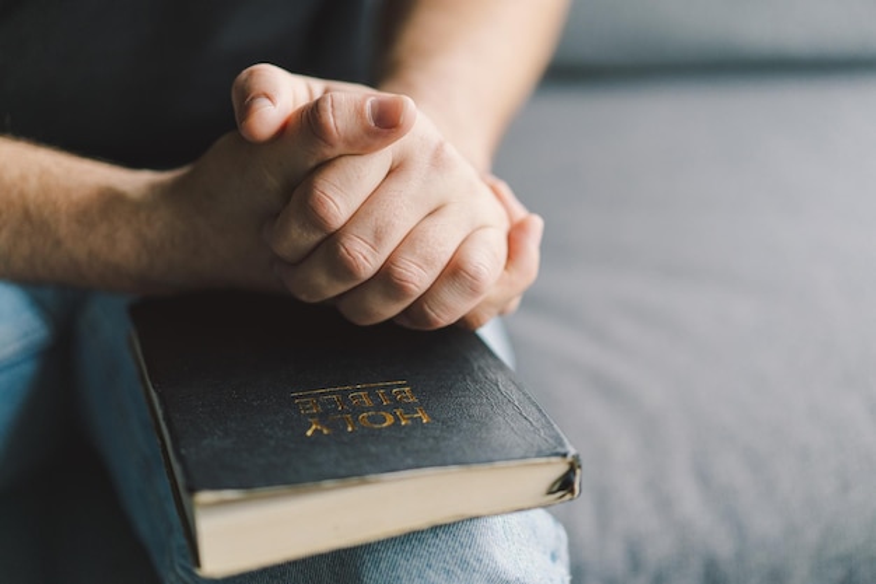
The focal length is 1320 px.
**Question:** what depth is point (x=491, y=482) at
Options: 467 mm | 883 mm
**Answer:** 467 mm

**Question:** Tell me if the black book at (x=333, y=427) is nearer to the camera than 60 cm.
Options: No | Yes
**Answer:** Yes

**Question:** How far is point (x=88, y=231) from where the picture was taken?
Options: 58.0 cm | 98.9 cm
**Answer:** 58.0 cm

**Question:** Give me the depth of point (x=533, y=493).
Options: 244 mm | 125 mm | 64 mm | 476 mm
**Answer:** 476 mm

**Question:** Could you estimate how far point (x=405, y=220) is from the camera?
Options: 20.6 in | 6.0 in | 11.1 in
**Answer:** 20.6 in

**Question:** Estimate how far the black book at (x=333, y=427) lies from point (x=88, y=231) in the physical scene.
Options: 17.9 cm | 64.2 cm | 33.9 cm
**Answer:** 17.9 cm

